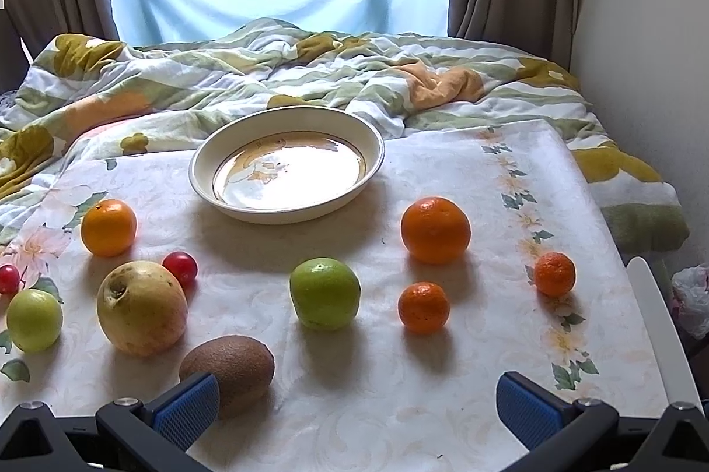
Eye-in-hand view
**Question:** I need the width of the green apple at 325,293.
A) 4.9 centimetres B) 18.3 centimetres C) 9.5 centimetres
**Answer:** A)

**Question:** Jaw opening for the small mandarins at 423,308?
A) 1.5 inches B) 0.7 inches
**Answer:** A)

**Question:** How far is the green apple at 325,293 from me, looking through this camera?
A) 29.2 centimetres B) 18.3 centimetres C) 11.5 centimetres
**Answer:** A)

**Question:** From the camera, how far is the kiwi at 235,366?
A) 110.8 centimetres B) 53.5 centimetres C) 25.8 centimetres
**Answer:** C)

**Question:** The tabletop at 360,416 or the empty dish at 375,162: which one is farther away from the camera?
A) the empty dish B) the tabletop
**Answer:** A)

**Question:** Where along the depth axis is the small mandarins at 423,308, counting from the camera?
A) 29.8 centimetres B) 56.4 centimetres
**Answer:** A)

